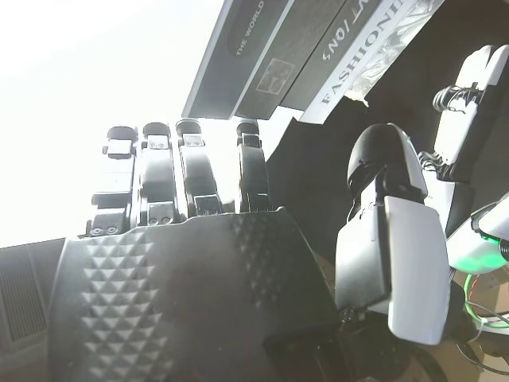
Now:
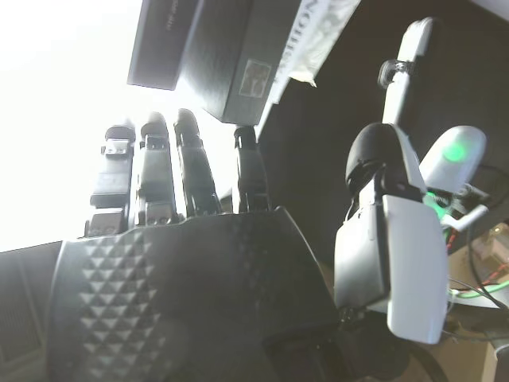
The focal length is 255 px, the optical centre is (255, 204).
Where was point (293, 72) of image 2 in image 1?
[348, 91]
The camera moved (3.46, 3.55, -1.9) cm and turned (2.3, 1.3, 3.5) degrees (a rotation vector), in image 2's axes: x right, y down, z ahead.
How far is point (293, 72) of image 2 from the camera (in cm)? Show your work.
In image 1: (348, 91)
Lens distortion: small
Without the rotation = (348, 91) rotated by (-2.3, -1.3, -3.5) degrees = (333, 99)
Shift in x = 333 - 293 = 40 px
Pixels from centre = 333 - 255 = 78 px
Depth = (focal length * move right - pixels from centre * move ahead) / shift = (255 * 3.46 - 78 * (-1.9)) / 40 = (882.3 - (-148.2)) / 40 = 1030.5 / 40 = 25.8 cm
